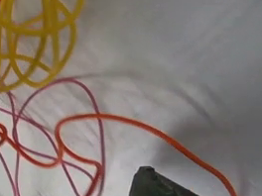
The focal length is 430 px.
Give the depth of the spot at pixel (119, 159) relative to the camera. In centimetres, please. Leave out the unit.
Answer: 16.7
Work out how much farther the spot at pixel (22, 108) lies from the camera than the spot at pixel (148, 94) does. In centimetres, please. Leave out the unit.
Answer: 2.8
Looking at this photo, what's the depth of the spot at pixel (13, 53)? In centimetres, please. Leave out the unit.
Answer: 16.4
Tell me the distance from the camera to the spot at pixel (58, 149). In centimetres, please. Leave out the unit.
Answer: 17.9
Camera-wise, the spot at pixel (179, 87) or the spot at pixel (18, 108), which is closer?
Answer: spot at pixel (179, 87)
Judging from the image, how far is the spot at pixel (22, 108) from the spot at pixel (58, 149)? In centimetres, please. Leave out the unit.
Answer: 2.3
